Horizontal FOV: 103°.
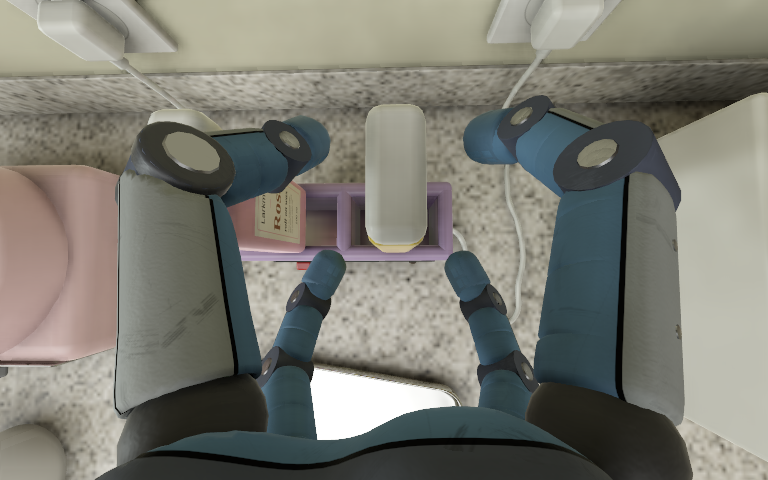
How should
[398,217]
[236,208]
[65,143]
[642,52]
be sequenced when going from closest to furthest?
[398,217] → [236,208] → [642,52] → [65,143]

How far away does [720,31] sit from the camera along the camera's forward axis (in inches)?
10.12

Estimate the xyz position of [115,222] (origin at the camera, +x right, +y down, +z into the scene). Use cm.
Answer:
(-29.3, -1.9, 33.4)

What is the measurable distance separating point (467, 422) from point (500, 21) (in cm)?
28.6

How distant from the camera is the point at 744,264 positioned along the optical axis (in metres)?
0.18

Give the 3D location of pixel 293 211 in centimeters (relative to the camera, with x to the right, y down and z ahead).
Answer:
(-6.0, -1.9, 20.4)

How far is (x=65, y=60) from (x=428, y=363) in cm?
47.5

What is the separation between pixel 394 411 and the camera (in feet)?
1.13

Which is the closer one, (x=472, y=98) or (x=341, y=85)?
(x=341, y=85)

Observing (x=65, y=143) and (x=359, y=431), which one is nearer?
(x=359, y=431)

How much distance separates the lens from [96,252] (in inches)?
12.33

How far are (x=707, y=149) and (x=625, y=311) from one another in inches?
9.74

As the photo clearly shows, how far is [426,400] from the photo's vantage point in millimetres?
343

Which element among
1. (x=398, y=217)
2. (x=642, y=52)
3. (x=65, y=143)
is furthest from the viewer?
(x=65, y=143)

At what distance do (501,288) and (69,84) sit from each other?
1.687 ft

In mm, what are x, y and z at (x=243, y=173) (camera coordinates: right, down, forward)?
(-34, -16, 73)

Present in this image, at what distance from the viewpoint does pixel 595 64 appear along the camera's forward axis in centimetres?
29.4

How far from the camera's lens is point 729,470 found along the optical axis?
33.0 cm

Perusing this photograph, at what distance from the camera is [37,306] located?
11.02 inches

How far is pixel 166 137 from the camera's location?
0.196ft

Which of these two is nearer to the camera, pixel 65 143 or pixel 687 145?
pixel 687 145

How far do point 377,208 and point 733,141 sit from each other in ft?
0.77

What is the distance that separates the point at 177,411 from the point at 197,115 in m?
0.10
